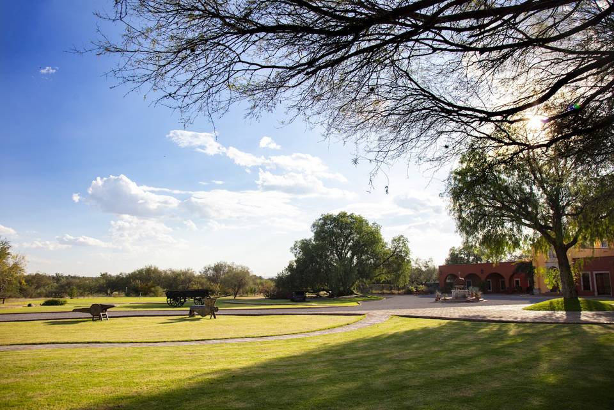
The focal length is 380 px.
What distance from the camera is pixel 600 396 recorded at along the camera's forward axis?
5184 mm

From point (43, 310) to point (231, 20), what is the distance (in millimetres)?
24065

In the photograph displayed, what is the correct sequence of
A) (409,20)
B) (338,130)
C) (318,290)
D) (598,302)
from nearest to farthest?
(409,20), (338,130), (598,302), (318,290)

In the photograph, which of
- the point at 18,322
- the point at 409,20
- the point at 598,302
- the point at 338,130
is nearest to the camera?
the point at 409,20

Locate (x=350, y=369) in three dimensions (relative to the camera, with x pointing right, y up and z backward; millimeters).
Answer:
(764, -2904, -6770)

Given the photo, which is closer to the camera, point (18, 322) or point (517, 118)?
point (517, 118)

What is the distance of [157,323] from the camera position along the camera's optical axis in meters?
14.9

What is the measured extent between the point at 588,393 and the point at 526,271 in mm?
43688

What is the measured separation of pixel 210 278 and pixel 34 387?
55.7m

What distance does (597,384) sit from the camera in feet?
18.9

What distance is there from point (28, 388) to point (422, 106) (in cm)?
745

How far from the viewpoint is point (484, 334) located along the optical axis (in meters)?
10.8

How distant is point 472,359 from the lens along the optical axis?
7.49m

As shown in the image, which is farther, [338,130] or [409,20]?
[338,130]

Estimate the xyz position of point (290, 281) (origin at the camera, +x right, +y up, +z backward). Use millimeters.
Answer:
(-2036, -9182, -45938)

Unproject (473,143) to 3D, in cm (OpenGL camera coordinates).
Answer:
(309, 114, -709)

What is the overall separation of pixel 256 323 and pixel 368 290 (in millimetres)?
43235

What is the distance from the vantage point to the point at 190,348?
8.93 meters

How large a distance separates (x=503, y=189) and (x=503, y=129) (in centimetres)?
1335

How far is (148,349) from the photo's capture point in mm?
8797

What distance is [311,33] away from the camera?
5.03 metres

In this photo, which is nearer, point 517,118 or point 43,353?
point 517,118

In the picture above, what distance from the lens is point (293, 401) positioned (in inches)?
195
